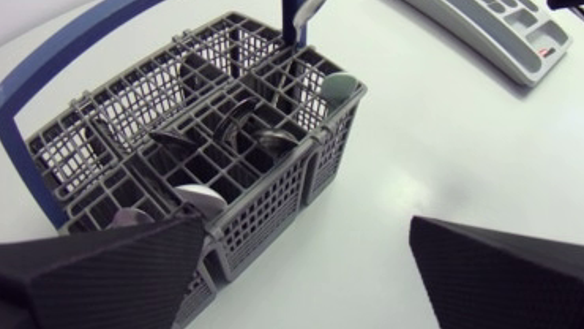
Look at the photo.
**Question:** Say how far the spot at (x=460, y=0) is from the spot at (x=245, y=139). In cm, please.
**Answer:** Looks like 52 centimeters.

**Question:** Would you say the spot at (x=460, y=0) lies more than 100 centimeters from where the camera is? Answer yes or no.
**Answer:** no

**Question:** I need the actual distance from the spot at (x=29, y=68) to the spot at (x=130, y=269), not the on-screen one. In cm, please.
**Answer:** Straight line: 11 centimeters.

